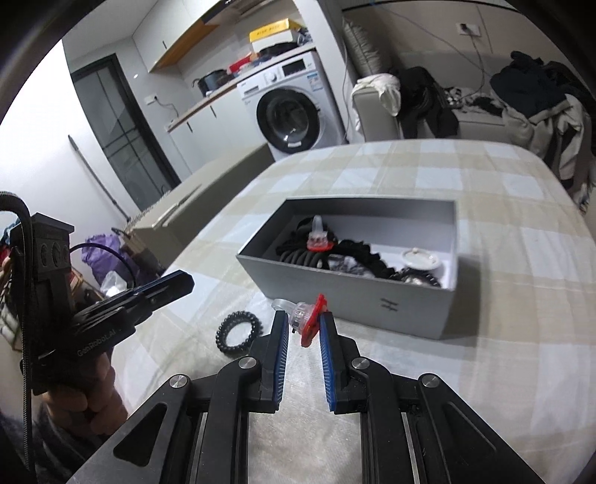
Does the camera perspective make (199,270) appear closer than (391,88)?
Yes

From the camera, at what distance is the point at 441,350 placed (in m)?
0.140

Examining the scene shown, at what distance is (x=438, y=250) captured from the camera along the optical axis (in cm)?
19.8

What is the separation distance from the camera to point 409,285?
121 millimetres

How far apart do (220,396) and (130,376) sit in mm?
293

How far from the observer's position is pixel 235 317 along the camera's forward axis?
23.6 centimetres

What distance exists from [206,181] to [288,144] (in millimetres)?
951

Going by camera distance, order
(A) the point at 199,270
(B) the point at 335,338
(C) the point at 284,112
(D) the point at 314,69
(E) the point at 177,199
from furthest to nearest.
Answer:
(C) the point at 284,112 > (D) the point at 314,69 > (E) the point at 177,199 > (A) the point at 199,270 > (B) the point at 335,338

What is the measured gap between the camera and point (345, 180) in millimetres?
376

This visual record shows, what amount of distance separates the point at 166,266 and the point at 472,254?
31.67 inches

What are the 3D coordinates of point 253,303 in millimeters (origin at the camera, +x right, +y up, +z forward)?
(-56, -50, 243)

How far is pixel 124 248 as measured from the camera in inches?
39.93

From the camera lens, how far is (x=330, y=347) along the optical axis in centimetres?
8.5

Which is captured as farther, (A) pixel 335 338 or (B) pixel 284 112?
(B) pixel 284 112

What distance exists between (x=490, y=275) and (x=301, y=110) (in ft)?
4.597

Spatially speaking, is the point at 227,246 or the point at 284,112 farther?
the point at 284,112

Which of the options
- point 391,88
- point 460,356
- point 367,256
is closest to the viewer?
point 460,356

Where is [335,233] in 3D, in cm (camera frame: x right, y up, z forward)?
(3.4, 2.7, 25.6)

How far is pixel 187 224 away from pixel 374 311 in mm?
465

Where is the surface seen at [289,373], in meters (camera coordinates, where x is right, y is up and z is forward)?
(-0.013, -0.095, 0.172)

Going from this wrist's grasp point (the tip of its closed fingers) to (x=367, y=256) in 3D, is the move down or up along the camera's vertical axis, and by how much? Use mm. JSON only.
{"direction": "up", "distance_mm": 38}

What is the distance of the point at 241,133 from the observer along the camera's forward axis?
5.075ft

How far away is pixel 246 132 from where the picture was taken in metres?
1.516

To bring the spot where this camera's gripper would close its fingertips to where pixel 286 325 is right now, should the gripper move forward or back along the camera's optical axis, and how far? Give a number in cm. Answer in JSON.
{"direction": "back", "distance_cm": 2.2}

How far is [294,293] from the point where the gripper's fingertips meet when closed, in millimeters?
71

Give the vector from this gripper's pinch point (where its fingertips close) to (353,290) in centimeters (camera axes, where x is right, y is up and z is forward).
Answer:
(3.1, 1.5, 2.2)

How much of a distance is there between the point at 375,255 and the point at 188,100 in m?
2.715
